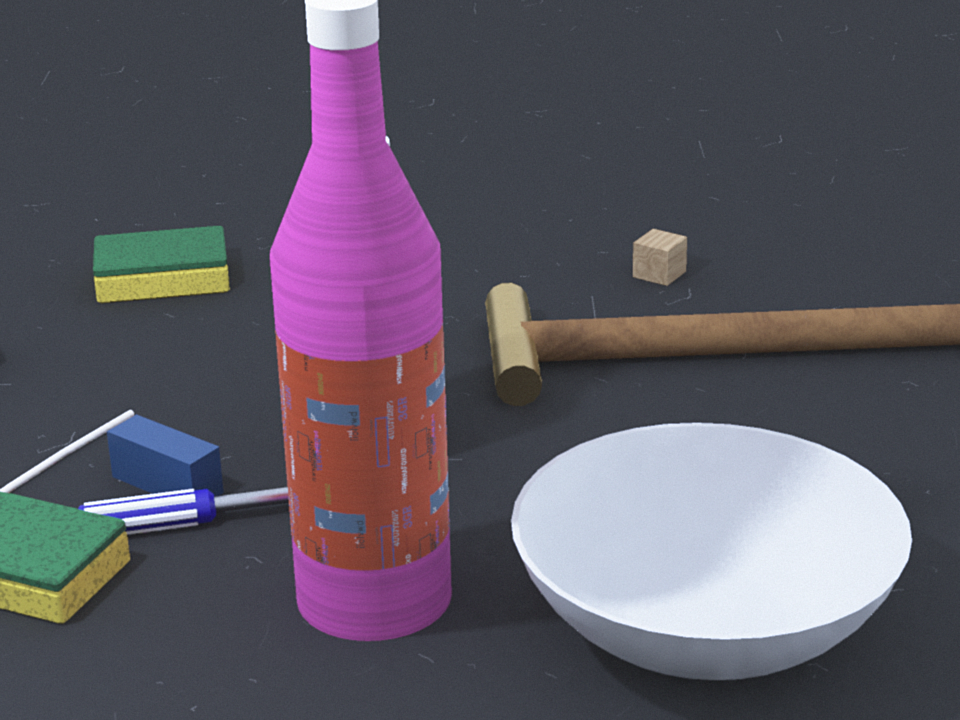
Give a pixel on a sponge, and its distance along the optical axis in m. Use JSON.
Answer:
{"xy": [160, 264], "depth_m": 1.225}

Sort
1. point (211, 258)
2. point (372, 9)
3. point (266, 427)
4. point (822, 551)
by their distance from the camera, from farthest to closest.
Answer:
point (211, 258) → point (266, 427) → point (822, 551) → point (372, 9)

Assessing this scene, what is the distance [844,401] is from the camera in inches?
43.22

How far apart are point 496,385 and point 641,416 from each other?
8.5 cm

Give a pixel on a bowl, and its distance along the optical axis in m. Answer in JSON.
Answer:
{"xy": [710, 546], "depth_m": 0.952}

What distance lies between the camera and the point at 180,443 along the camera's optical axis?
101.3 centimetres

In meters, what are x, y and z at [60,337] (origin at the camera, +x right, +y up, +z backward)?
(-0.263, 0.014, -1.190)

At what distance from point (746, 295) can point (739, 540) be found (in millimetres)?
306

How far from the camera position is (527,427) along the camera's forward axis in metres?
1.078

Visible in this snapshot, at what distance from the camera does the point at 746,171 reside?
1.409m

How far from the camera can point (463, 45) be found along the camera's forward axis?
5.516 feet

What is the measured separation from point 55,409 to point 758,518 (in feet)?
1.378

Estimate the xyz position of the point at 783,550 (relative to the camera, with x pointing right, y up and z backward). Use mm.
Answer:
(150, -94, -940)

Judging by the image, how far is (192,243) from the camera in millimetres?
1252

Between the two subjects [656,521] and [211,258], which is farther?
[211,258]

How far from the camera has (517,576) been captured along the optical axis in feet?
3.105

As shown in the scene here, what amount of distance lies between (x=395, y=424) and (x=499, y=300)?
12.88 inches

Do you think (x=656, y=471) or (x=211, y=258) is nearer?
(x=656, y=471)

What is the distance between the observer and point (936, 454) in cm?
104.3
